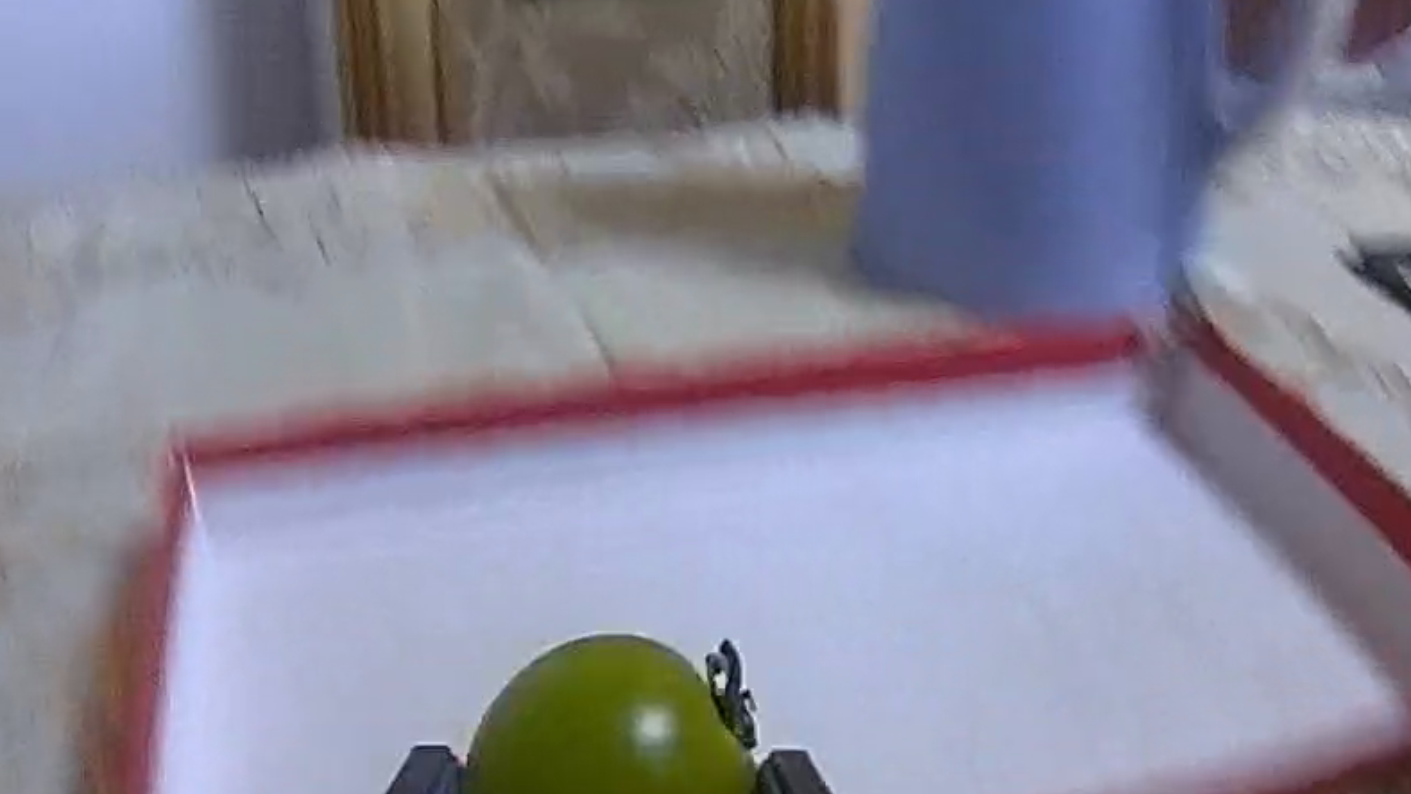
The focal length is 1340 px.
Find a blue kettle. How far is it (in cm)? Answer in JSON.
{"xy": [1057, 99], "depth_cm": 46.3}
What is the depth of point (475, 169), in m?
0.692
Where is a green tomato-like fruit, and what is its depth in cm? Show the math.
Pixel: (609, 771)
Edge pixels: (464, 776), (752, 776)
Span in the image = 752 - 464 = 288 px
Real span ≈ 3.1 cm
Depth = focal length * real span / span in the image = 1340 * 3.1 / 288 = 14.4 cm
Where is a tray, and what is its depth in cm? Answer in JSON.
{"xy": [1077, 592], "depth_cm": 34.2}
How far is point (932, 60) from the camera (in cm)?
48.5
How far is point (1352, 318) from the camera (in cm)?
50.5
